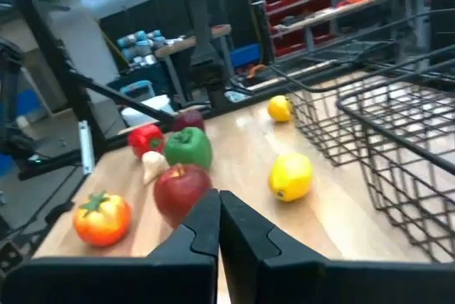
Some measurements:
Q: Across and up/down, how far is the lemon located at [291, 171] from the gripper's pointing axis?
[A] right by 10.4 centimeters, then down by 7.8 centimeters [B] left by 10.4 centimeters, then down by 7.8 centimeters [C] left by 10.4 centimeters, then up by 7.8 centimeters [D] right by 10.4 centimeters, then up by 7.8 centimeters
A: [A] right by 10.4 centimeters, then down by 7.8 centimeters
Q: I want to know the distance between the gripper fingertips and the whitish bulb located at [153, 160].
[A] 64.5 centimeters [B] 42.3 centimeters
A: [B] 42.3 centimeters
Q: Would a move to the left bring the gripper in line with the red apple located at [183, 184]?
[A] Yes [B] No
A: [A] Yes
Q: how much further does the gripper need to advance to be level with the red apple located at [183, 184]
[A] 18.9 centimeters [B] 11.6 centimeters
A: [A] 18.9 centimeters
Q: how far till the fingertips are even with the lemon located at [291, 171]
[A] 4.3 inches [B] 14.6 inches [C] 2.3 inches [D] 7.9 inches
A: [D] 7.9 inches
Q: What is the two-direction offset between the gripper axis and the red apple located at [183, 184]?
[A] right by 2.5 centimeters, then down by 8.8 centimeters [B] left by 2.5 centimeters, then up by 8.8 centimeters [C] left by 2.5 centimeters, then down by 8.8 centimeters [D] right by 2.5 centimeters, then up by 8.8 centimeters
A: [C] left by 2.5 centimeters, then down by 8.8 centimeters
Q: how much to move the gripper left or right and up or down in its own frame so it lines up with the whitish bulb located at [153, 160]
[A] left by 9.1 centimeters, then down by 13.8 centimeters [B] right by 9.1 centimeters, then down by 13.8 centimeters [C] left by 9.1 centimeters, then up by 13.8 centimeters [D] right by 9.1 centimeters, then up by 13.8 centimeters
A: [A] left by 9.1 centimeters, then down by 13.8 centimeters
